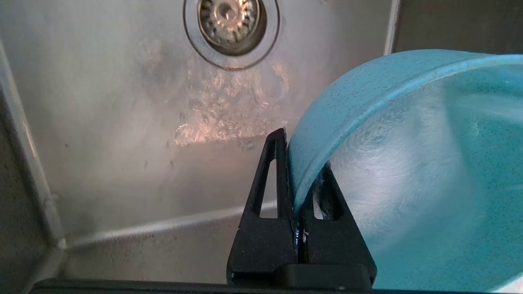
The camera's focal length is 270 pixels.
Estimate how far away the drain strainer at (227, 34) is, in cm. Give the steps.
True size ~ 11.3 cm
Edge pixels: (187, 34), (277, 34)
Size in pixels = 277 - 187 = 90 px
Distance = focal length * true size / size in pixels = 270 * 11.3 / 90 = 33.9 cm
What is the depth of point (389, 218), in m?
0.186
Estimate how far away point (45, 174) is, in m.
0.307
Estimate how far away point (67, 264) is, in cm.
31.7
